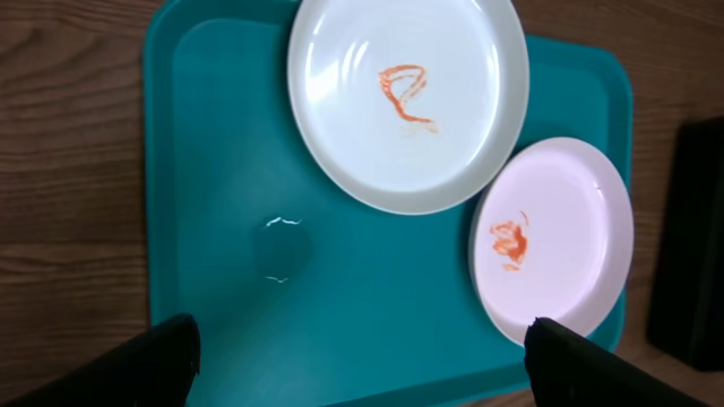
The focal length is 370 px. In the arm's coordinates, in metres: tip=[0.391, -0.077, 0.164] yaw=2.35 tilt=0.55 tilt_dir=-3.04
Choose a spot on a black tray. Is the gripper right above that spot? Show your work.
Black tray: pixel (696, 249)
Going straight down, the gripper lands at: (274, 243)
Gap right in the picture ≈ 0.412 m
Gap up in the picture ≈ -0.019 m
Picture right, in the arm's axes = (cos(yaw), sin(yaw)) = (cos(2.35), sin(2.35)) = (-0.703, 0.711)
Picture up, in the arm's axes = (-sin(yaw), cos(yaw)) = (-0.711, -0.703)
Move = gap right × picture right + gap up × picture up = 0.412 × (-0.703, 0.711) + (-0.019) × (-0.711, -0.703) = (-0.276, 0.306) m
New position = tip + move = (0.391, -0.077) + (-0.276, 0.306) = (0.115, 0.229) m
Distance to move = √((-0.276)² + 0.306²) = 0.412 m
Lined up (within 0.02 m)? 0.412 ≥ 0.02, so no
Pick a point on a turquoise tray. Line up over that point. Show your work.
Turquoise tray: pixel (227, 136)
Going straight down, the gripper lands at: (274, 243)
Gap right in the picture ≈ -0.030 m
Gap up in the picture ≈ 0.072 m
Picture right, in the arm's axes = (cos(yaw), sin(yaw)) = (cos(2.35), sin(2.35)) = (-0.703, 0.711)
Picture up, in the arm's axes = (-sin(yaw), cos(yaw)) = (-0.711, -0.703)
Move = gap right × picture right + gap up × picture up = -0.030 × (-0.703, 0.711) + 0.072 × (-0.711, -0.703) = (-0.030, -0.072) m
New position = tip + move = (0.391, -0.077) + (-0.030, -0.072) = (0.361, -0.149) m
Distance to move = √((-0.030)² + (-0.072)²) = 0.078 m
Lined up to begin with (within 0.02 m)? 0.078 ≥ 0.02, so no
